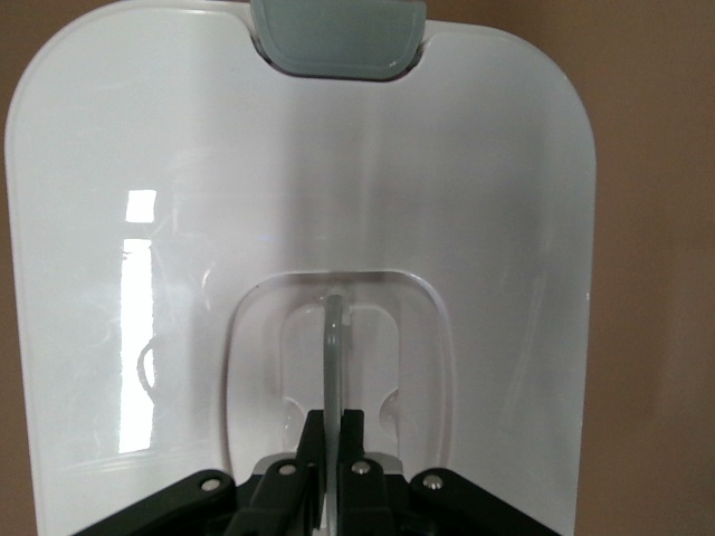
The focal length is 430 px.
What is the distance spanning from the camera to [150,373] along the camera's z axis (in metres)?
0.193

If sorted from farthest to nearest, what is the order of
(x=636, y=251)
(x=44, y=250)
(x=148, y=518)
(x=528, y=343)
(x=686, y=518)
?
(x=686, y=518) → (x=636, y=251) → (x=528, y=343) → (x=44, y=250) → (x=148, y=518)

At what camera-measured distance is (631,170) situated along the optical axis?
365 mm

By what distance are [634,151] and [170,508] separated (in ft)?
1.356

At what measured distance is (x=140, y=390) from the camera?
193mm

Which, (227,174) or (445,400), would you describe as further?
(445,400)

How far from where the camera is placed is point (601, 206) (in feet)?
1.192

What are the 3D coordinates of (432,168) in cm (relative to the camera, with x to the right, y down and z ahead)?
(3.4, -4.9, 20.3)

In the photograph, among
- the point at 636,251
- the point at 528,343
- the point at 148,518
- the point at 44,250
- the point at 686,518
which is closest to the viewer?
the point at 148,518

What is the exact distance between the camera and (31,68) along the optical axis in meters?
0.168

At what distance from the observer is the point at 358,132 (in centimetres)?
19.5

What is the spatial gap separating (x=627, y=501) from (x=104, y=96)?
508 mm

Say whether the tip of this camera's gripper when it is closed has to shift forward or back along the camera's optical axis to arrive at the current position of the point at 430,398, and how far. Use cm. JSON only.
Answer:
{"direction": "forward", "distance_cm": 5.2}

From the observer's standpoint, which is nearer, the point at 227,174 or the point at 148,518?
the point at 148,518

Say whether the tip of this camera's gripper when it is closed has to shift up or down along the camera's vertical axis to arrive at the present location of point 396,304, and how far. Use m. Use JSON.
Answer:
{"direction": "up", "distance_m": 0.047}

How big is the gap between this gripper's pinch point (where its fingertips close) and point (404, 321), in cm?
6.8

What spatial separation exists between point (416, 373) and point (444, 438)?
37mm

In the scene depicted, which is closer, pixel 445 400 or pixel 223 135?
pixel 223 135

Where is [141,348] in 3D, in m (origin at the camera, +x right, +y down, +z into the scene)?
(-0.097, 0.034, 0.191)

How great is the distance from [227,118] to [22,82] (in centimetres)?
7.7

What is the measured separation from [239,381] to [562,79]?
20.5 centimetres

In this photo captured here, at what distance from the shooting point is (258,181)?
0.626ft

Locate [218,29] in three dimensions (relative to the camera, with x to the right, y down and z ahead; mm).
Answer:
(-59, -101, 179)

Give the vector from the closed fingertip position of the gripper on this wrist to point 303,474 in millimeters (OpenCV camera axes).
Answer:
(-5, -8, -48)

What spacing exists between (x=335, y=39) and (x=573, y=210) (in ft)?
0.444

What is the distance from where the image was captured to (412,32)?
18.7 centimetres

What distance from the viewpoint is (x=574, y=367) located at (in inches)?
8.56
